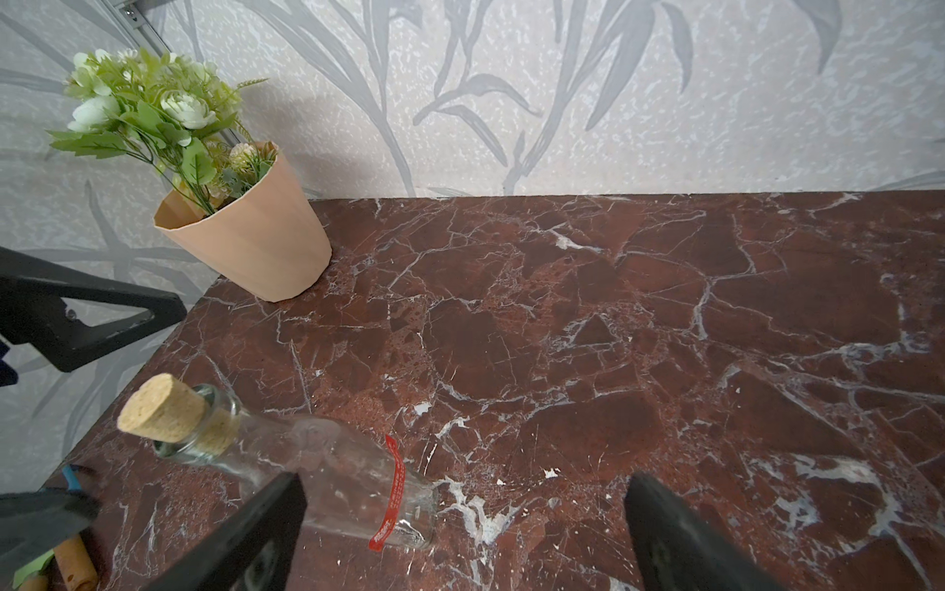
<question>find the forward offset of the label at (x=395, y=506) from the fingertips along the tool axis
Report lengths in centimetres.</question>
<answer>8.0 centimetres</answer>
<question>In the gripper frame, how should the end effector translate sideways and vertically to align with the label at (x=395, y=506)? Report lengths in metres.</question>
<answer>0.046 metres left and 0.130 metres down</answer>
